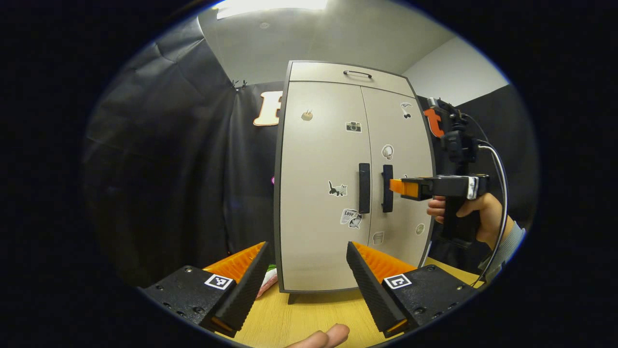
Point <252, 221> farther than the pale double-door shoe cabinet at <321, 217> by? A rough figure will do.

41 cm

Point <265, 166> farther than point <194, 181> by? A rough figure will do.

27 cm

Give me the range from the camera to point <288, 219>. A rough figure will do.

38 cm

